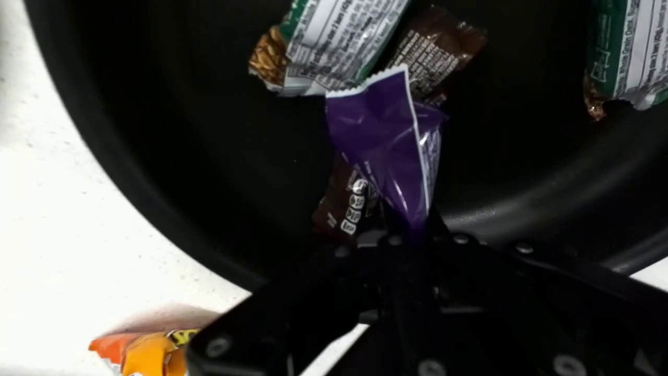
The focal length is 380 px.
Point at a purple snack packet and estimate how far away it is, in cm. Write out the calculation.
Pixel: (383, 127)
Edges: (362, 172), (439, 110)
Size in pixels = √((439 − 362)² + (172 − 110)²) = 99 px
Real size ≈ 3.6 cm
Distance = focal length × real size / size in pixels = 380 × 3.6 / 99 = 13.8 cm
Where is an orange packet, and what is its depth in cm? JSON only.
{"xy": [144, 354], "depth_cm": 23.3}
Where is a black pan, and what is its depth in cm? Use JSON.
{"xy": [212, 149], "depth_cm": 18.3}
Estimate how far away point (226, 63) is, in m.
0.17
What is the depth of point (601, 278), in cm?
10.6
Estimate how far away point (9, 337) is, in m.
0.28
